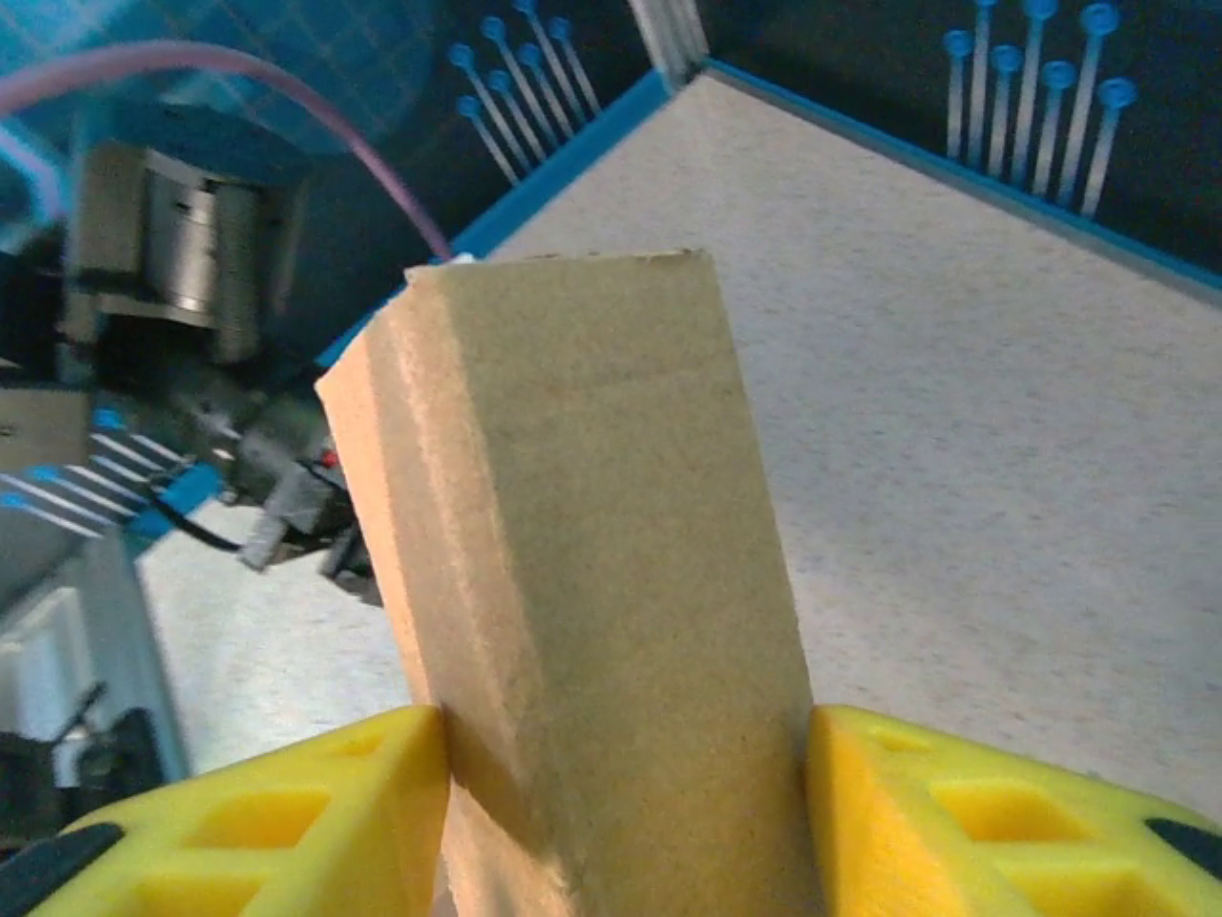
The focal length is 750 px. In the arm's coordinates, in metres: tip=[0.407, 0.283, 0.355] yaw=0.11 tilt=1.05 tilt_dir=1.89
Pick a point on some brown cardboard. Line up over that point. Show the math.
Brown cardboard: at (541, 419)
Going straight down, the gripper lands at: (624, 744)
Offset right in the picture ≈ 0.003 m
Offset up in the picture ≈ 0.026 m
Picture right, in the arm's axes = (cos(yaw), sin(yaw)) = (cos(0.11), sin(0.11)) = (0.994, 0.110)
Picture up, in the arm's axes = (-sin(yaw), cos(yaw)) = (-0.110, 0.994)
Move = offset right * picture right + offset up * picture up = 0.003 * (0.994, 0.110) + 0.026 * (-0.110, 0.994) = (0.000, 0.026) m
Target = tip + move = (0.407, 0.283) + (0.000, 0.026) = (0.407, 0.309) m
Distance to move = sqrt(0.000^2 + 0.026^2) = 0.026 m
Lined up before moving (within 0.02 m)? 0.026 >= 0.02, so no
